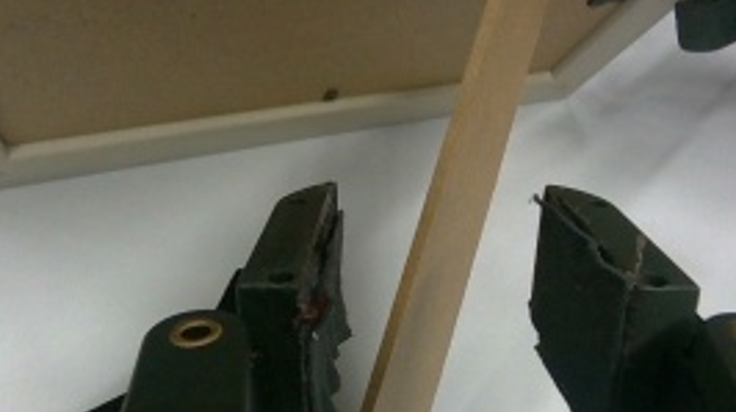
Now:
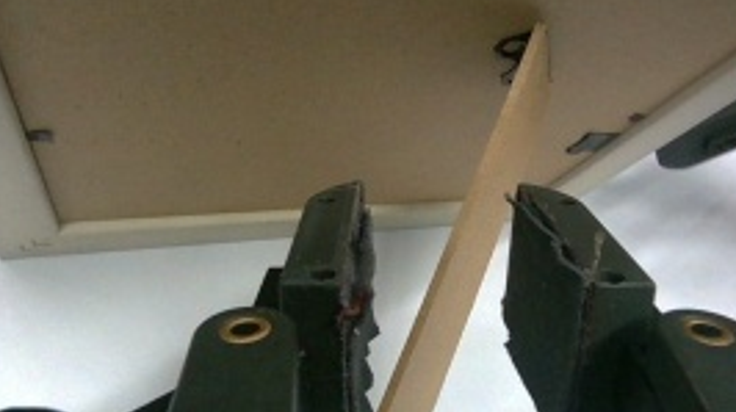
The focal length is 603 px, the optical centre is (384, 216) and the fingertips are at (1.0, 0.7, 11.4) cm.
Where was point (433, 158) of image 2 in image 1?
[431, 24]
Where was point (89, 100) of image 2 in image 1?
out of view
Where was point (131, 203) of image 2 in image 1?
[83, 119]
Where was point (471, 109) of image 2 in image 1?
out of view
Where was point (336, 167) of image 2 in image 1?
[316, 44]
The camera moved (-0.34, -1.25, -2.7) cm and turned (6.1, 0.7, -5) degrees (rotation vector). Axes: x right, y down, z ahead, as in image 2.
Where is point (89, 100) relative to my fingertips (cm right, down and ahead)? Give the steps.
Match in image 1: out of view, so can't triangulate
Depth: about 15.1 cm
Right of the camera = (x - centre x) * depth / focal length = (89 - 384) * 15.1 / 603 = -7.4 cm
Down from the camera = (y - centre y) * depth / focal length = (100 - 216) * 15.1 / 603 = -2.9 cm
Offset = (right, down, depth) - fingertips = (-7.4, -2.9, 15.1) - (1.0, 0.7, 11.4) = (-8.4, -3.6, 3.7) cm
Between the fingers? no
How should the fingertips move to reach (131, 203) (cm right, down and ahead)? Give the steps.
Match in image 1: (83, 119)
Lens distortion: small
With the camera's turn undone = (83, 119) rotated by (-6.1, -0.7, 5) degrees = (85, 158)
Parallax in x = 85 - 131 = -46 px
Pixels from centre = 85 - 384 = -299 px
Depth = (focal length * move right - pixels from centre * move ahead) / parallax = (603 * (-0.34) - (-299) * (-2.7)) / (-46) = (-205.02 - 807.3) / (-46) = -1012.32 / (-46) = 22.0 cm
Right of the camera = (x - centre x) * depth / focal length = (131 - 384) * 22.0 / 603 = -9.2 cm
Down from the camera = (y - centre y) * depth / focal length = (203 - 216) * 22.0 / 603 = -0.5 cm
Offset = (right, down, depth) - fingertips = (-9.2, -0.5, 22.0) - (1.0, 0.7, 11.4) = (-10.2, -1.2, 10.6) cm
Between the fingers? no
